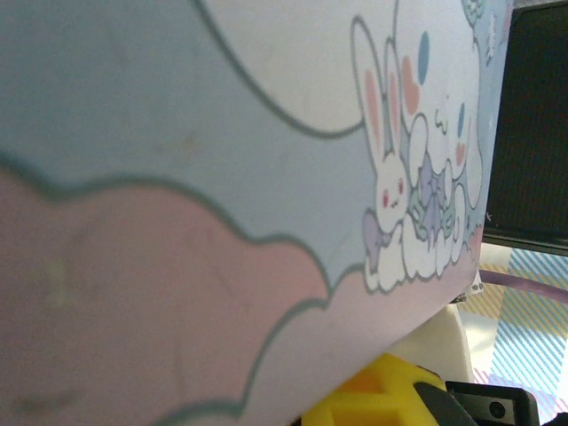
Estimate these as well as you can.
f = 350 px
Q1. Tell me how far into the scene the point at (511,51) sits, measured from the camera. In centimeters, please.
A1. 42.8cm.

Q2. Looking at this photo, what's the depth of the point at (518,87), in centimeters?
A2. 41.0cm.

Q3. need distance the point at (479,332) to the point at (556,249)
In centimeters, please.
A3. 28.4cm.

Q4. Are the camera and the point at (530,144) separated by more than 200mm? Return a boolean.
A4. True

